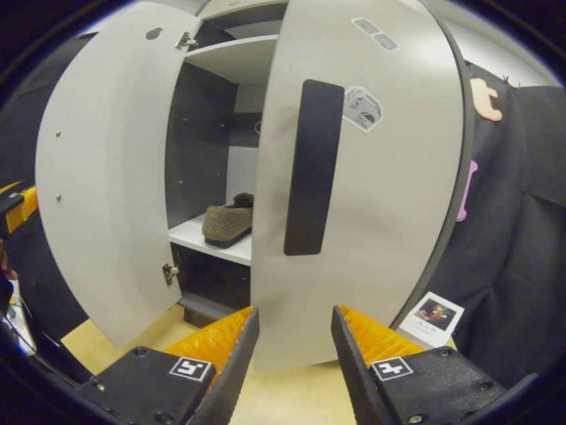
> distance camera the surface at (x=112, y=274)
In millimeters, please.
260 millimeters.
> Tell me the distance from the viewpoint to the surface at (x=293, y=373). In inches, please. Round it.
15 inches.
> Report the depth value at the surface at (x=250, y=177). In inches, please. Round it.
25 inches.
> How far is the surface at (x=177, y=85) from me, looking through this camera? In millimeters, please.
326 millimeters.
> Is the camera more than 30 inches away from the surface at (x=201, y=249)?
No.
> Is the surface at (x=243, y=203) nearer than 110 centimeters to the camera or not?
Yes.
